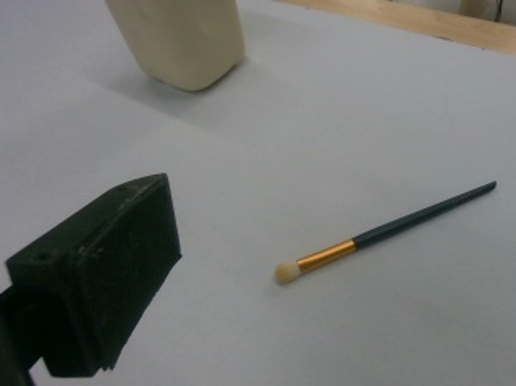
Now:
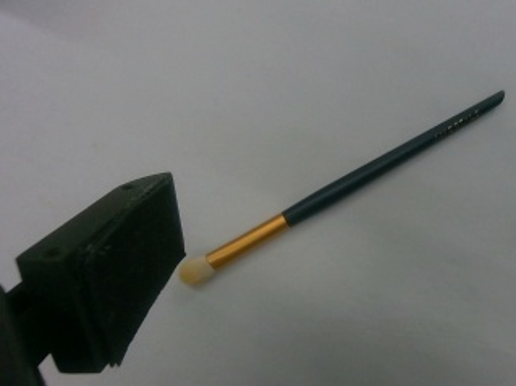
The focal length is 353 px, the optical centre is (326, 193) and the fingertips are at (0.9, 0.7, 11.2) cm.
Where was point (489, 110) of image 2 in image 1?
[486, 192]
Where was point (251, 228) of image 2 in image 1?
[329, 246]
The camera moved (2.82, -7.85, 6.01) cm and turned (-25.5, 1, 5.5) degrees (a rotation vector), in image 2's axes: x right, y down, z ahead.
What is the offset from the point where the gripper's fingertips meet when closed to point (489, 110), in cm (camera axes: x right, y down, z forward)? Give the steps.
Same point in image 1: (486, 192)
Lens distortion: small
Without the rotation = (486, 192) rotated by (25.5, -1, -5.5) degrees = (488, 6)
Shift in y = 6 - 110 = -104 px
Pixels from centre = 6 - 193 = -187 px
Depth = (focal length * move down - pixels from centre * move ahead) / shift = (353 * (-7.85) - (-187) * 6.01) / (-104) = (-2771.05 - (-1123.87)) / (-104) = -1647.18 / (-104) = 15.8 cm
Right of the camera = (x - centre x) * depth / focal length = (489 - 326) * 15.8 / 353 = 7.3 cm
Down from the camera = (y - centre y) * depth / focal length = (110 - 193) * 15.8 / 353 = -3.7 cm
Offset = (right, down, depth) - fingertips = (7.3, -3.7, 15.8) - (0.9, 0.7, 11.2) = (6.4, -4.4, 4.6) cm
Is that point where the fingertips would close? no
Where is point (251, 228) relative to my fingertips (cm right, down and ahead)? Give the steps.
Same point in image 1: (329, 246)
Lens distortion: small
Without the rotation = (329, 246) rotated by (25.5, -1, -5.5) degrees = (320, 85)
Shift in y = 85 - 228 = -143 px
Pixels from centre = 85 - 193 = -108 px
Depth = (focal length * move down - pixels from centre * move ahead) / shift = (353 * (-7.85) - (-108) * 6.01) / (-143) = (-2771.05 - (-649.08)) / (-143) = -2121.97 / (-143) = 14.8 cm
Right of the camera = (x - centre x) * depth / focal length = (251 - 326) * 14.8 / 353 = -3.1 cm
Down from the camera = (y - centre y) * depth / focal length = (228 - 193) * 14.8 / 353 = 1.5 cm
Offset = (right, down, depth) - fingertips = (-3.1, 1.5, 14.8) - (0.9, 0.7, 11.2) = (-4.0, 0.8, 3.6) cm
Is that point where the fingertips would close? no
